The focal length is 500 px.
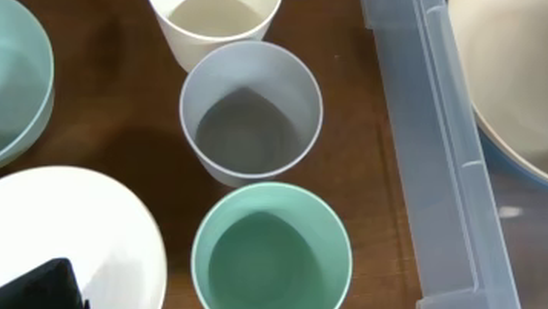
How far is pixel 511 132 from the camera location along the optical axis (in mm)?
368

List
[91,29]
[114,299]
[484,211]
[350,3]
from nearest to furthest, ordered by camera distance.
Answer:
[484,211] < [114,299] < [91,29] < [350,3]

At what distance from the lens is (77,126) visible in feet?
1.12

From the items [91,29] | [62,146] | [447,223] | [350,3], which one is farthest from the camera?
[350,3]

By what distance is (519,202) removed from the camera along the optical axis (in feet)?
1.19

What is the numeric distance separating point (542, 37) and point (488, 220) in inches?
9.53

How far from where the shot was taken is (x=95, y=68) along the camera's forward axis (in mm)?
352

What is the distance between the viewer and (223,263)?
32.1 centimetres

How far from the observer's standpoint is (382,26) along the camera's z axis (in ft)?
1.15

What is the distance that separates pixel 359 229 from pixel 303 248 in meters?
0.05

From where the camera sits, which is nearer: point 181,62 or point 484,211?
point 484,211

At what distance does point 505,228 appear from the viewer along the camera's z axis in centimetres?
35.5

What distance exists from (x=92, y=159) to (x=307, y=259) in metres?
0.15

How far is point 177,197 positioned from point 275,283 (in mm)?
84

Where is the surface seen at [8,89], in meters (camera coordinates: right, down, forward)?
(-0.171, -0.043, 0.338)

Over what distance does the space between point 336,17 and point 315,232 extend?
0.18 m

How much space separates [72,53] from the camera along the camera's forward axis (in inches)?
13.90

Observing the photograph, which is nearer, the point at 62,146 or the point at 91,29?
the point at 62,146

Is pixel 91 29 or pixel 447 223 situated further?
pixel 91 29

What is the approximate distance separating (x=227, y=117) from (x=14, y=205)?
0.441 ft

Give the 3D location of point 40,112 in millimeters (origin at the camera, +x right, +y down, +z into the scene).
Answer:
(-129, -24, 291)

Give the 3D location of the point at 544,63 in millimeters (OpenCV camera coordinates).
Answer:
(220, -73, 380)

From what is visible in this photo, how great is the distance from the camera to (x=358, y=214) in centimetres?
34.7
